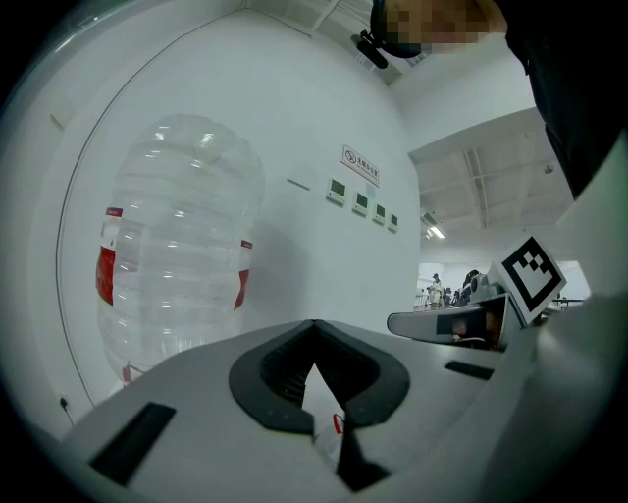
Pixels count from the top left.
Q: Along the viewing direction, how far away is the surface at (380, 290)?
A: About 25.2 in.
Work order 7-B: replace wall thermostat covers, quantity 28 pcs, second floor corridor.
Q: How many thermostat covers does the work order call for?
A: The work order calls for 28 pcs.
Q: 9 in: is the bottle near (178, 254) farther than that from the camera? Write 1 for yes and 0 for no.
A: 0
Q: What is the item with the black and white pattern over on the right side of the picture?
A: It's a square marker with a blocky black and white pattern, like the ones cameras use for tracking.
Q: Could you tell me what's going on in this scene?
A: This is a wide, fisheye view from a gripper in a white-walled indoor space. A big clear plastic container with red and white label parts is on the left, and small panels and a sign are on the wall. A person in dark clothing with a blurred face leans in at the top right.
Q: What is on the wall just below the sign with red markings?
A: A row of small control panels with screens.
